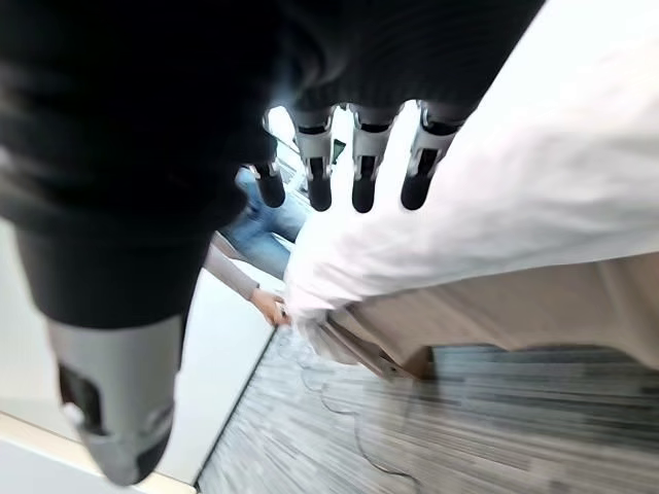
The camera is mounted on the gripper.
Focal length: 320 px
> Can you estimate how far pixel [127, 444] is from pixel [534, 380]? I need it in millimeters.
The distance is about 841mm.
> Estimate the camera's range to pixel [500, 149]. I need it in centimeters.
Estimated at 26.8cm.
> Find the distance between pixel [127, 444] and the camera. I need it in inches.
Its depth is about 3.0in.
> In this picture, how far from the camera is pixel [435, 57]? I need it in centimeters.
It's about 6.9cm away.
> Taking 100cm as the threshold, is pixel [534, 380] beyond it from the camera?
Nope.
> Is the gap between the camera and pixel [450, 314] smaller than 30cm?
Nope.
